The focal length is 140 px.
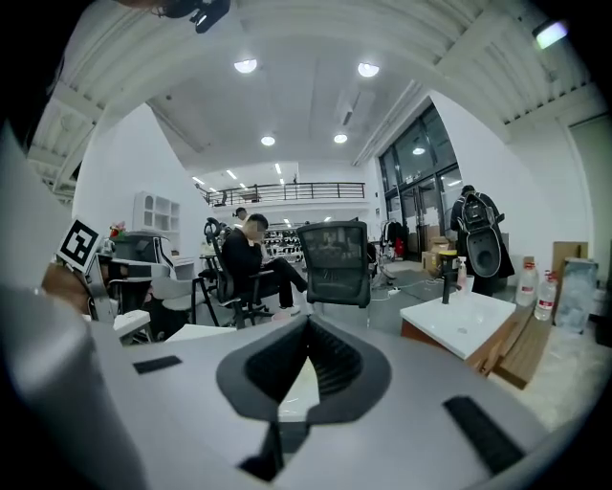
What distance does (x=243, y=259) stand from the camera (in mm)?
1149

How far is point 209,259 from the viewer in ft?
7.23

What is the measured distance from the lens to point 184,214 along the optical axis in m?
2.72

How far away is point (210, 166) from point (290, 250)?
578.3cm

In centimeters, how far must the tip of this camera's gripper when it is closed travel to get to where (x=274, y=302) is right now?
199.3

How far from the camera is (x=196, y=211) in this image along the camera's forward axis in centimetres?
328.2

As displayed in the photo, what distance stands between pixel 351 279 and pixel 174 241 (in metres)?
3.58

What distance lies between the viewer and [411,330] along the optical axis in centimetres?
56.7

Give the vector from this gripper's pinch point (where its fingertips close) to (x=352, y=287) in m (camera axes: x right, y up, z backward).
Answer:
(0.324, -0.249, -0.891)

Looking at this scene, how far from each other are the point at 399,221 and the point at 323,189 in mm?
3606

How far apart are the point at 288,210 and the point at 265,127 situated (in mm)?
3609

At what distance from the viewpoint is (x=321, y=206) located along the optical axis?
6318 millimetres

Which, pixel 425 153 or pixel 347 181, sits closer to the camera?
pixel 425 153

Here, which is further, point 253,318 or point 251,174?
point 251,174

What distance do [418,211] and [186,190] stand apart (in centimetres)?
644.1

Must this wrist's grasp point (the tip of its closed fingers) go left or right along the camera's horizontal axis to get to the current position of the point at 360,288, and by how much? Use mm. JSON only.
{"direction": "right", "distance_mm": 373}

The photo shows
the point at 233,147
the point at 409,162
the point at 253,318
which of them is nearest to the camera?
the point at 253,318

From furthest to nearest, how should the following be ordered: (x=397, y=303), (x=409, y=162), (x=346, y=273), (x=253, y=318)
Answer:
(x=409, y=162) → (x=397, y=303) → (x=253, y=318) → (x=346, y=273)

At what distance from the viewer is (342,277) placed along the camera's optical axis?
1.04 m

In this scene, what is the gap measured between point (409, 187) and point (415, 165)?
2.439 feet

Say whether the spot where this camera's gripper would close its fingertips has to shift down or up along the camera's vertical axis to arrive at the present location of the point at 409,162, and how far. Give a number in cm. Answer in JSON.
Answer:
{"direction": "up", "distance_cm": 284.8}

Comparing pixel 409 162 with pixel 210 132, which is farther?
pixel 210 132

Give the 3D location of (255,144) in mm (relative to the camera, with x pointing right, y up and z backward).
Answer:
(-2314, 4475, -5387)

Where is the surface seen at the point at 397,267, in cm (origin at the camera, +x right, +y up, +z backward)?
(245.4, -60.1, -360.7)

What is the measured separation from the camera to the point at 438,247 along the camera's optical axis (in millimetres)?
2695

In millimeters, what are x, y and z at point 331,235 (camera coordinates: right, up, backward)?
(152, 65, -948)

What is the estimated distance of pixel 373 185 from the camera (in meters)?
5.74
